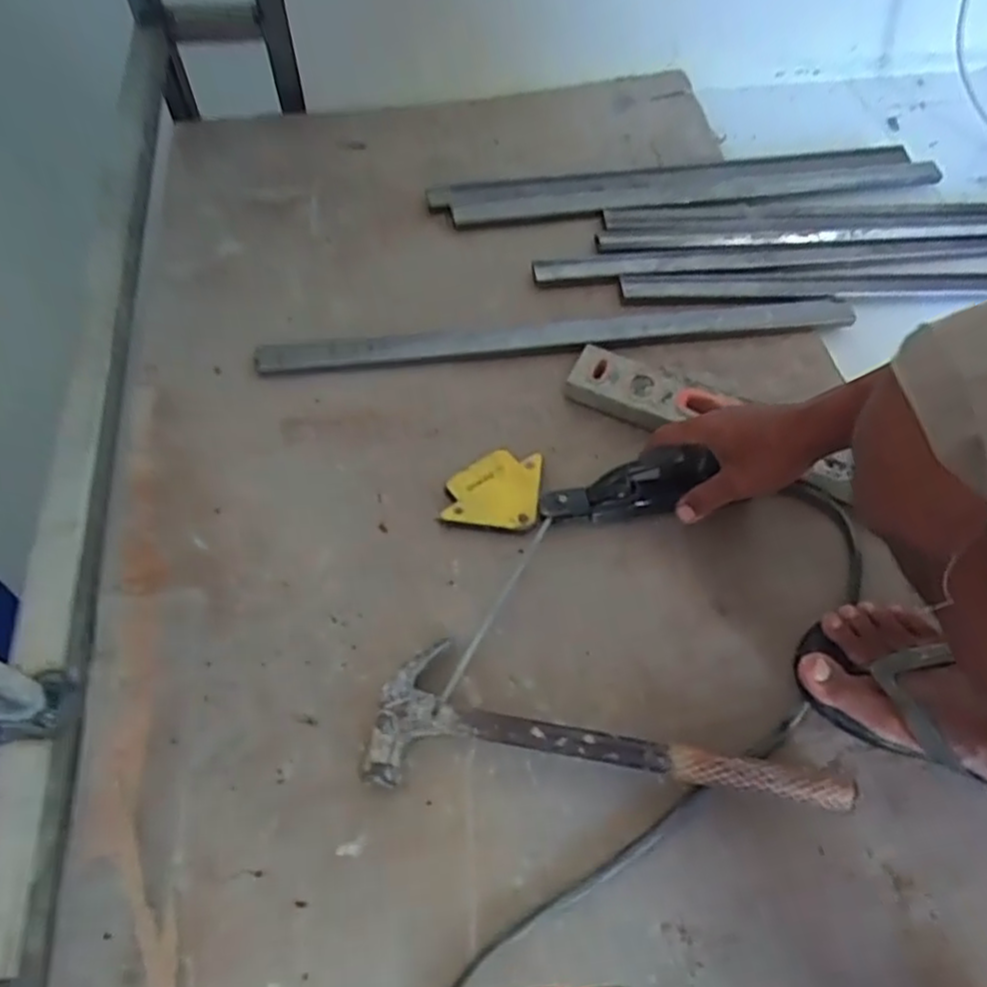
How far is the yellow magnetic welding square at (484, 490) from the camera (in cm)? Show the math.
Edge pixels: (444, 489), (541, 489)
True size ≈ 8.8 cm
Size in the image = 541 − 444 = 97 px
Focal length ≈ 700 px
Distance = focal length × true size / size in the image = 700 × 8.8 / 97 = 63.5 cm
